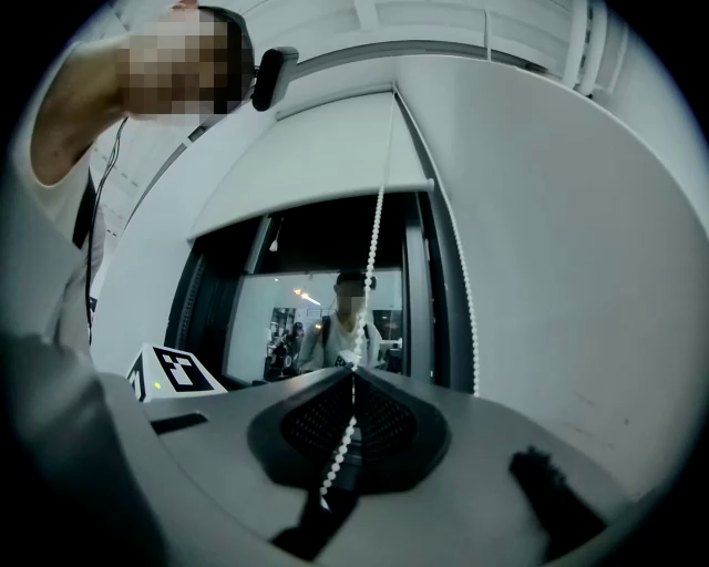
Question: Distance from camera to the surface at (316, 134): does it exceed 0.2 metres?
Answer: yes

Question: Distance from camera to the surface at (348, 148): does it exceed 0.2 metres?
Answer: yes

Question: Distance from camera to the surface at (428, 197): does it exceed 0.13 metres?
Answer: yes

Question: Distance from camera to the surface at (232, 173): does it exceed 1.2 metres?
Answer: no

